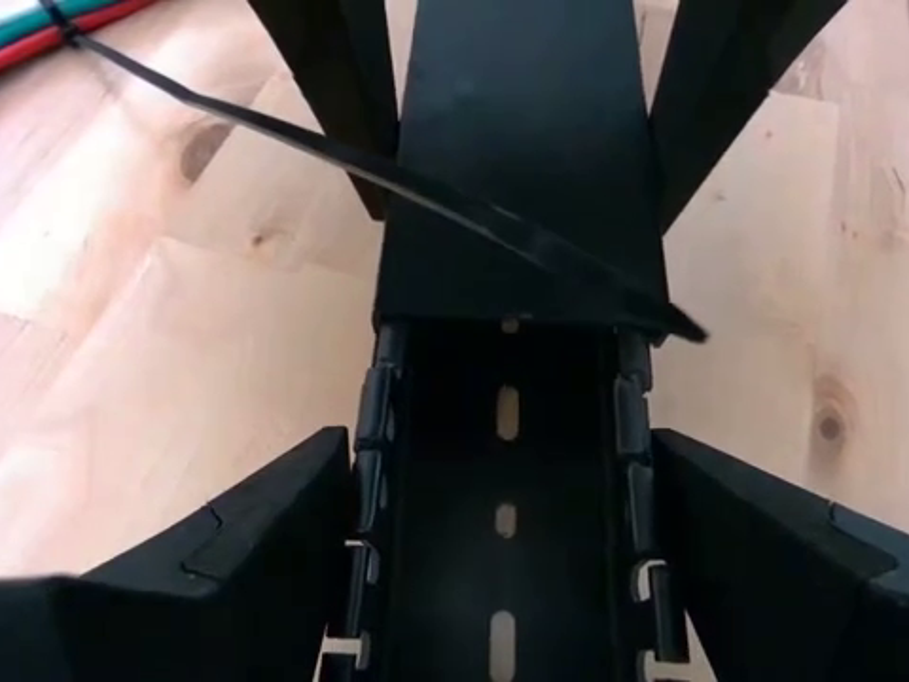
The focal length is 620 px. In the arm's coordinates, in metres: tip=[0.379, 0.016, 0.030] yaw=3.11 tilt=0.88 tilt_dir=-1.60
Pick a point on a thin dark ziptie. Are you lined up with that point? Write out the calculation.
Thin dark ziptie: at (404, 190)
Where the gripper would land if lowered straight down: (504, 454)
Gap right in the picture ~ -0.017 m
Gap up in the picture ~ 0.036 m
Picture right, in the arm's axes = (cos(yaw), sin(yaw)) = (cos(3.11), sin(3.11)) = (-1.000, 0.032)
Picture up, in the arm's axes = (-sin(yaw), cos(yaw)) = (-0.032, -1.000)
Move = gap right * picture right + gap up * picture up = -0.017 * (-1.000, 0.032) + 0.036 * (-0.032, -1.000) = (0.016, -0.037) m
Target = tip + move = (0.379, 0.016) + (0.016, -0.037) = (0.395, -0.021) m
Length of the move = sqrt(0.016**2 + (-0.037)**2) = 0.040 m
Lined up (within 0.02 m)? 0.040 >= 0.02, so no
